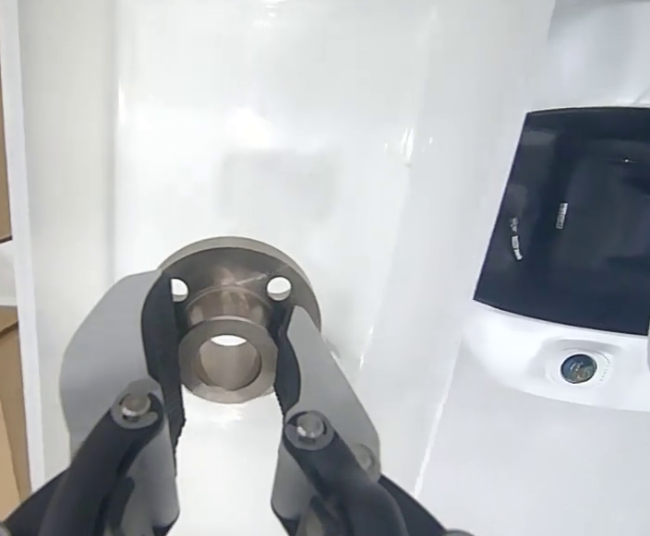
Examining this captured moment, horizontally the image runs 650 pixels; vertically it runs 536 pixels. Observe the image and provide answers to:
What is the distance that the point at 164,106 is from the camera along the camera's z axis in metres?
0.252

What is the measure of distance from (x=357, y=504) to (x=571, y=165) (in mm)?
265

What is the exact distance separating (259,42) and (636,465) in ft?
1.317

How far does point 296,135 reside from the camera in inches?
10.38

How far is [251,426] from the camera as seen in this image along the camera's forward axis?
307mm

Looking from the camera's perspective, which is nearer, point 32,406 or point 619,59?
point 32,406

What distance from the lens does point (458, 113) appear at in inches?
10.61

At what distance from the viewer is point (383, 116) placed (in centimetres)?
26.6

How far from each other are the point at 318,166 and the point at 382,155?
0.117 feet

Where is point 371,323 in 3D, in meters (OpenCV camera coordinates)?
(0.030, 0.036, 0.296)

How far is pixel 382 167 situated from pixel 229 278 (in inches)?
6.77

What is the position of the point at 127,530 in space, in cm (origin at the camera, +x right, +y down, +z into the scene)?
(-3.6, 4.9, 7.2)

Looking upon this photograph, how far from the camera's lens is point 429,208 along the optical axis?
0.281 metres

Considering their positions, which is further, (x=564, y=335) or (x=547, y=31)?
(x=564, y=335)

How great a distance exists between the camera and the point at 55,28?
0.237 m

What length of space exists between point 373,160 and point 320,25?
76mm

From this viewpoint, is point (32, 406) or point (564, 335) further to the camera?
point (564, 335)

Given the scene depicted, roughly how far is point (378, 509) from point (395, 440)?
26.2 centimetres

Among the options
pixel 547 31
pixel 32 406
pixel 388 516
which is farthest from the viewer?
pixel 547 31

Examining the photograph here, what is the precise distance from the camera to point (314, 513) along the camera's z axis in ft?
0.263

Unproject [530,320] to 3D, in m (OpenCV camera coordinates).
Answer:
(0.127, 0.034, 0.305)

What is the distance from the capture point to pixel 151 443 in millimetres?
77

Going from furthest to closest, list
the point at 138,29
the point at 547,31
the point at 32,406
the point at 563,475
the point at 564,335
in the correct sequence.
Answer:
1. the point at 563,475
2. the point at 564,335
3. the point at 547,31
4. the point at 138,29
5. the point at 32,406
